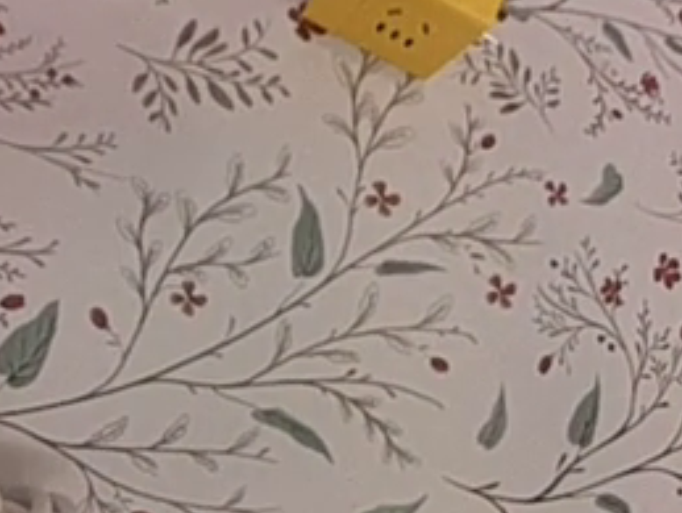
**Compare pixel (430,180) with pixel (69,177): which one is closer to the camera?**
The nearer one is pixel (69,177).

**Please tell me the depth of pixel (514,443) as seen from the camera. A rough figure will do.**
0.35 m, roughly.

**camera to pixel (51,35) distance pls
A rough figure will do.**
The depth is 0.32 m.

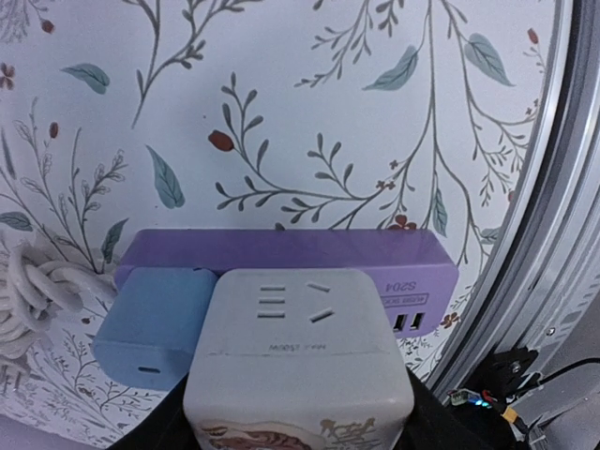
**Compare pixel (219,287) with pixel (264,384): which one is closer to the camera?**
The nearer one is pixel (264,384).

**Please tell me the depth of pixel (103,239) as seen from the camera. A rough figure will do.**
0.15 m, roughly.

**camera to pixel (86,351) distance pls
A rough figure will do.**
The depth is 0.20 m.

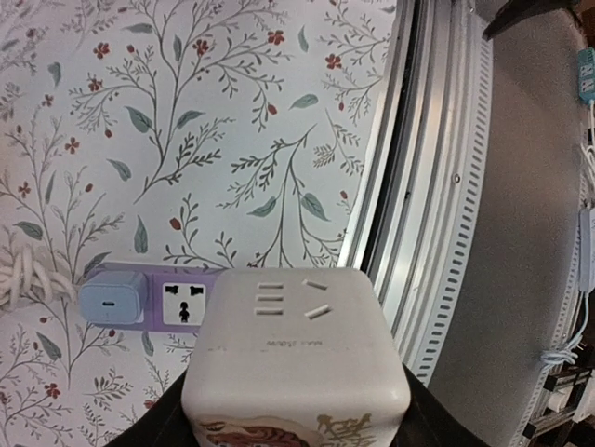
**Compare pixel (86,322) with pixel (388,67): which one is closer to the camera?**
The nearer one is pixel (86,322).

**Please tell me the depth of pixel (72,101) as seen from the camera. A rough figure will do.**
0.22 m, roughly.

**camera to pixel (129,115) distance pls
A rough figure will do.**
The depth is 0.24 m.

